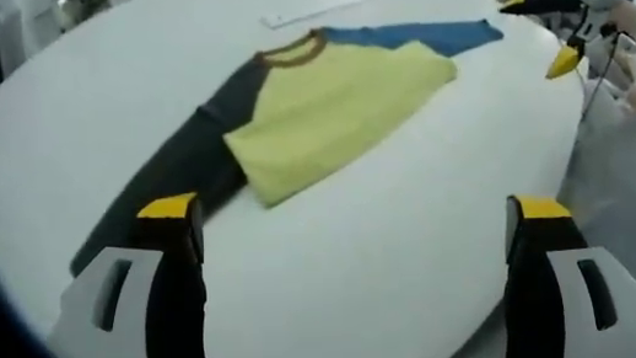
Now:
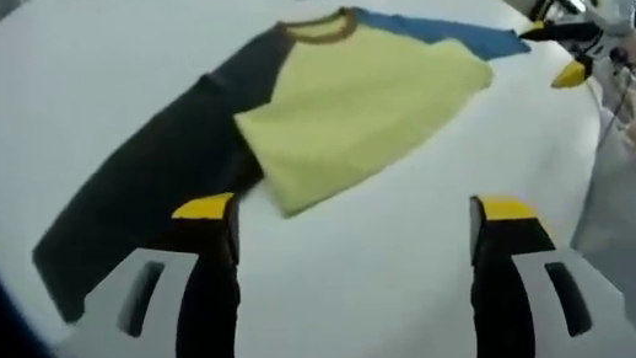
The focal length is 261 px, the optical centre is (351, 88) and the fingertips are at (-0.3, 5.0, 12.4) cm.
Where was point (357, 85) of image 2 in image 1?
[325, 97]
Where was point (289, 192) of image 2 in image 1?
[268, 190]
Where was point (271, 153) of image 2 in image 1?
[254, 162]
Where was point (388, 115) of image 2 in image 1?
[352, 119]
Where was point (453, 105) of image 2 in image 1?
[414, 103]
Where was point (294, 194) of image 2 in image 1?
[271, 191]
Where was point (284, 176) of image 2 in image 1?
[264, 179]
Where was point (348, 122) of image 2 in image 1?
[316, 129]
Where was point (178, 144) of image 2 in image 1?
[182, 164]
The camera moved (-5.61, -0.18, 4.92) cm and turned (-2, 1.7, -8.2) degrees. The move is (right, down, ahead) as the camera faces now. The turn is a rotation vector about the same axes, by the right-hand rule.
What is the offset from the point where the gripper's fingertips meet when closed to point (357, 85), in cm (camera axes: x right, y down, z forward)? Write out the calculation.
In image 1: (325, 97)
Lens distortion: small
Without the rotation = (325, 97) rotated by (2, -1.7, 8.2) degrees = (317, 84)
Shift in x = 317 - 357 = -40 px
Pixels from centre = 317 - 351 = -34 px
Depth = (focal length * move right - pixels from centre * move ahead) / shift = (261 * (-5.61) - (-34) * 4.92) / (-40) = (-1464.21 - (-167.28)) / (-40) = -1296.93 / (-40) = 32.4 cm
Right of the camera = (x - centre x) * depth / focal length = (357 - 351) * 32.4 / 261 = 0.7 cm
Down from the camera = (y - centre y) * depth / focal length = (85 - 88) * 32.4 / 261 = -0.4 cm
From the fingertips = (right, down, depth) - fingertips = (0.7, -0.4, 32.4) - (-0.3, 5.0, 12.4) = (1.0, -5.4, 20.0) cm
Between the fingers? no
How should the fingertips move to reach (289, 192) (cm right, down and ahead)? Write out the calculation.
In image 1: (268, 190)
Lens distortion: too large to triangulate
Depth ~ 19.9 cm
Right of the camera ~ -5.1 cm
Down from the camera ~ 8.5 cm
From the fingertips = (right, down, depth) - fingertips = (-5.1, 8.5, 19.9) - (-0.3, 5.0, 12.4) = (-4.8, 3.5, 7.5) cm
Between the fingers? no
